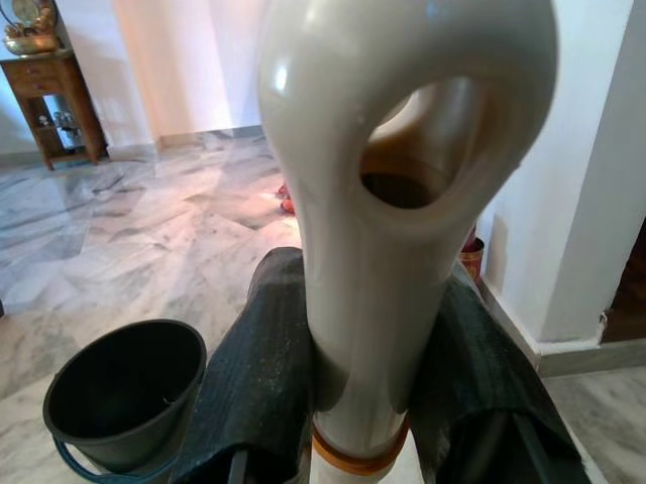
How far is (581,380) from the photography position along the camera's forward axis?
0.957 m

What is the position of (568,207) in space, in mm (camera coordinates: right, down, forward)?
(467, -63, 793)

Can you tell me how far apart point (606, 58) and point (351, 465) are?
2.637ft

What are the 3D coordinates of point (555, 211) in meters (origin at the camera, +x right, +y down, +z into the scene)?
(0.465, -0.059, 0.834)

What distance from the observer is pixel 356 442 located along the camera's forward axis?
82mm

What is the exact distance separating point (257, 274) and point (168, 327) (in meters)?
0.855

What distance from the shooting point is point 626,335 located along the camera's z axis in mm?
919

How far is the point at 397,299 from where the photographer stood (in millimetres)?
56

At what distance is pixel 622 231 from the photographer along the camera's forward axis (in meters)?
0.793

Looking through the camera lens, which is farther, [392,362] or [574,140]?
[574,140]

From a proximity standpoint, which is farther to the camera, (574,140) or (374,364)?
(574,140)

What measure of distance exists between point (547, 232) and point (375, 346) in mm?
925

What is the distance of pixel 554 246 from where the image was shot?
843 millimetres

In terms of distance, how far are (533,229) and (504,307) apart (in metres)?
0.256

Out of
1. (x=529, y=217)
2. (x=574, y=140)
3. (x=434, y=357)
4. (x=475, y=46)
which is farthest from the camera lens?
(x=529, y=217)

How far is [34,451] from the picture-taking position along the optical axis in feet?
3.039

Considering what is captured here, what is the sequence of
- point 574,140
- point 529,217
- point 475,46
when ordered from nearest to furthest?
point 475,46
point 574,140
point 529,217

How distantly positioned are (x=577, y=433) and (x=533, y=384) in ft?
3.289

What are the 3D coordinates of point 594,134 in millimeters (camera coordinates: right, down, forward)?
(461, -182, 708)

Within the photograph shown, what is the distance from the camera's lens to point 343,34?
4.7 cm

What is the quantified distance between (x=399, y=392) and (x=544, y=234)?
0.920 m

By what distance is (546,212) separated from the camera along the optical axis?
859 mm

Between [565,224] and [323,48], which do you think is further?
[565,224]
